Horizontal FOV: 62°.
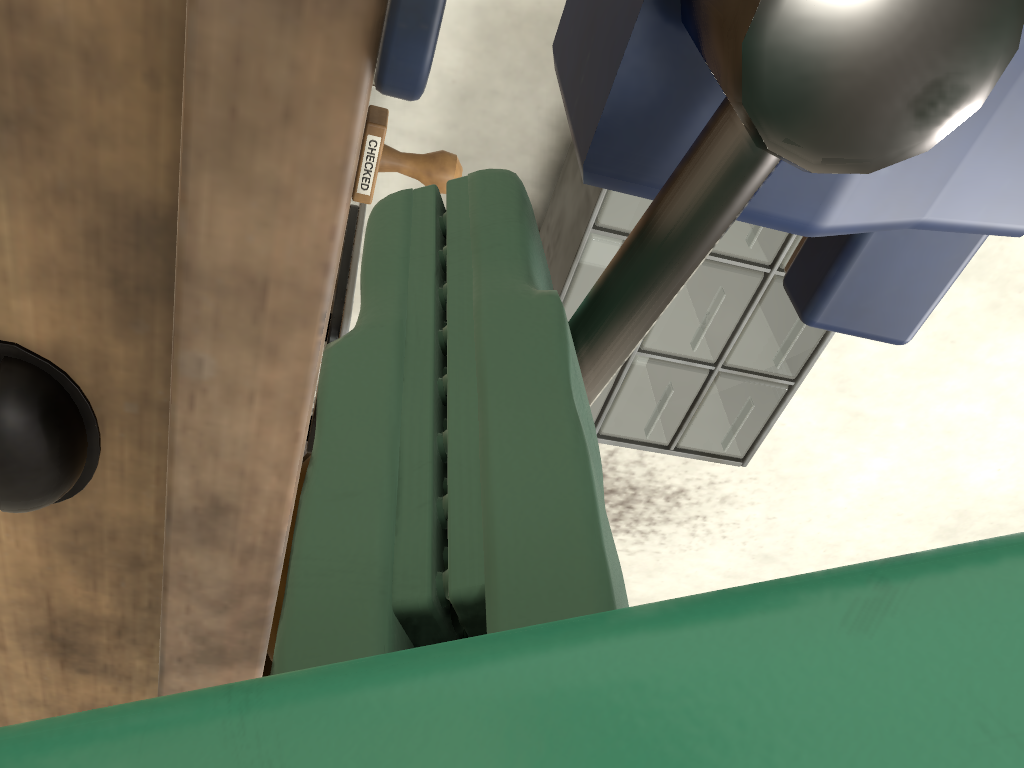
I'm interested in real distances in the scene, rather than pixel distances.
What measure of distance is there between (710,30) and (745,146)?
0.044 ft

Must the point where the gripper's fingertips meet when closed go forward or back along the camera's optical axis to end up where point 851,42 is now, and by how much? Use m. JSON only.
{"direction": "back", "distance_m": 0.059}

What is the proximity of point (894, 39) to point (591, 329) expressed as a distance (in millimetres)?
50

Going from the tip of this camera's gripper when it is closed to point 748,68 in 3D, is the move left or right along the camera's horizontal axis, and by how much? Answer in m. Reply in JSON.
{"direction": "right", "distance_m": 0.032}

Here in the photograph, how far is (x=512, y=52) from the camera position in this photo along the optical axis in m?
0.850

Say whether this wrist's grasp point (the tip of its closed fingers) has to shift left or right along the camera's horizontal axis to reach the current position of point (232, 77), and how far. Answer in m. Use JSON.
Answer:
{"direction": "left", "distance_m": 0.067}

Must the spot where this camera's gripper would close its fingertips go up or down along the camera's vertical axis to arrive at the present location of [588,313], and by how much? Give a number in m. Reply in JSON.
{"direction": "down", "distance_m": 0.024}

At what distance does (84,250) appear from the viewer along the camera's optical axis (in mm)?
327

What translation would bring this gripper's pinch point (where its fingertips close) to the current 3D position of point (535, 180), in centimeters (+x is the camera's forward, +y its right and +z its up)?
(80.1, 3.4, 19.1)

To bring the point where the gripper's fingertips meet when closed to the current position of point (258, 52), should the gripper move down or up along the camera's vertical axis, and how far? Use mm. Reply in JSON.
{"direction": "up", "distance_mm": 55}

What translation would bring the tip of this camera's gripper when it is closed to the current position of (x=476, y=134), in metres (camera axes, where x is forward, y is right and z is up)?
(0.762, -0.029, 0.230)

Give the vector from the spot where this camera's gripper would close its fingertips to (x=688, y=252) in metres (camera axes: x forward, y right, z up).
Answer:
(-0.035, 0.031, -0.017)

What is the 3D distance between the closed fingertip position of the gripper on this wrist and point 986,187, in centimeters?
9.1

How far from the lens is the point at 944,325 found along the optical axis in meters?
1.114

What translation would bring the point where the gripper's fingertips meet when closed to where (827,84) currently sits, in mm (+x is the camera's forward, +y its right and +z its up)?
(-56, 40, -3)

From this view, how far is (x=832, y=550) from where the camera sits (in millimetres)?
1420

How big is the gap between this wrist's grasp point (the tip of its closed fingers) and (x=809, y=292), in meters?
0.085

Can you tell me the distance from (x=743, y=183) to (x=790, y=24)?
2.2cm

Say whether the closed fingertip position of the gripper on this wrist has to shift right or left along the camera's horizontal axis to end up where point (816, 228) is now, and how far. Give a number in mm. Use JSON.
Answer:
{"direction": "right", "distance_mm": 56}

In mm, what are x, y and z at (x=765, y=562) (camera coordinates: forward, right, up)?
(1431, 424, -298)
